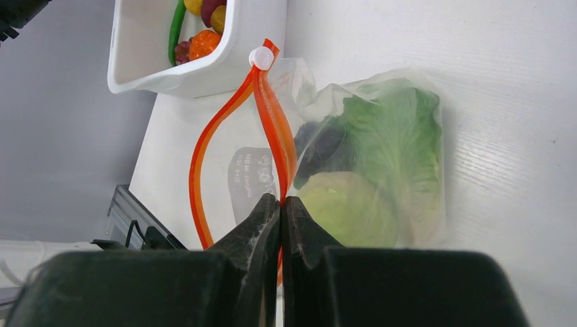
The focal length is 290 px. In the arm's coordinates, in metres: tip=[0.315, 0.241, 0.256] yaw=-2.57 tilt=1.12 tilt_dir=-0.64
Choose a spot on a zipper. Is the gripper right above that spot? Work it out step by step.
Zipper: pixel (277, 133)
Spot straight below the gripper: (394, 200)
Error right in the picture ≈ 0.005 m (measured parallel to the ground, though from here the point appears left of the landing spot)
Error up in the picture ≈ 0.031 m
Picture right, in the arm's axes = (cos(yaw), sin(yaw)) = (cos(-2.57), sin(-2.57)) = (-0.841, -0.541)
Picture up, in the arm's axes = (-sin(yaw), cos(yaw)) = (0.541, -0.841)
Move = error right × picture right + error up × picture up = 0.005 × (-0.841, -0.541) + 0.031 × (0.541, -0.841) = (0.013, -0.029) m
New position = tip + move = (0.315, 0.241) + (0.013, -0.029) = (0.328, 0.212) m
Distance to move = √(0.013² + (-0.029)²) = 0.032 m
Lined up (within 0.02 m)? 0.032 ≥ 0.02, so no
